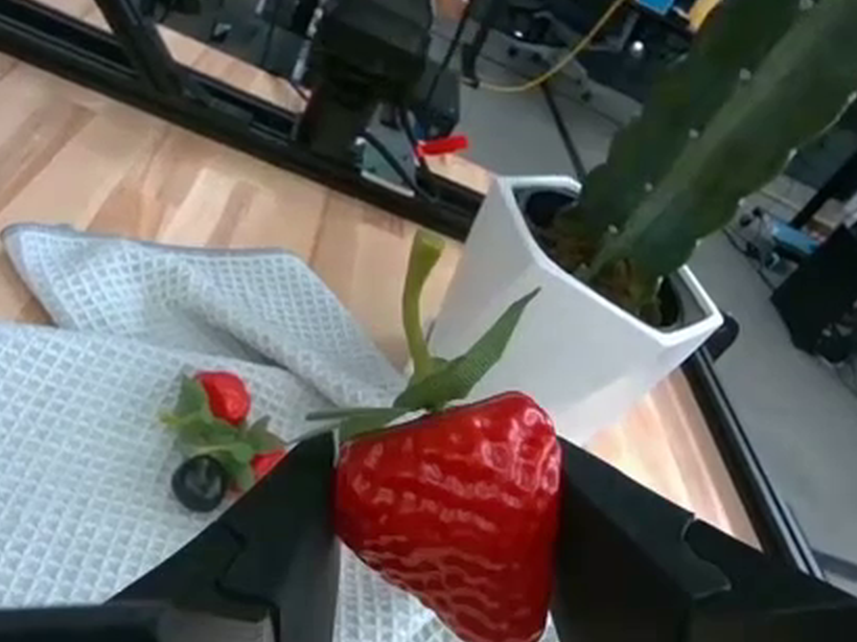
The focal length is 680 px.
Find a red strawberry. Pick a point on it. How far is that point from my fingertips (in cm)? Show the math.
Where the fingertips would meet: pixel (450, 463), depth ≈ 10.9 cm
Red strawberry: pixel (454, 505), depth ≈ 8.5 cm
Ahead = object depth − fingertip depth = 8.5 − 10.9 = -2.4 cm
Right of the fingertips ≈ -0.2 cm
Down from the fingertips ≈ 0.1 cm
Straight-line distance = √(ahead² + right² + down²) = √((-2.4)² + (-0.2)² + 0.1²) = 2.4 cm
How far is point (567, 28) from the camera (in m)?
3.867
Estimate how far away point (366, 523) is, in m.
0.088
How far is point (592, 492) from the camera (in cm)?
8.2
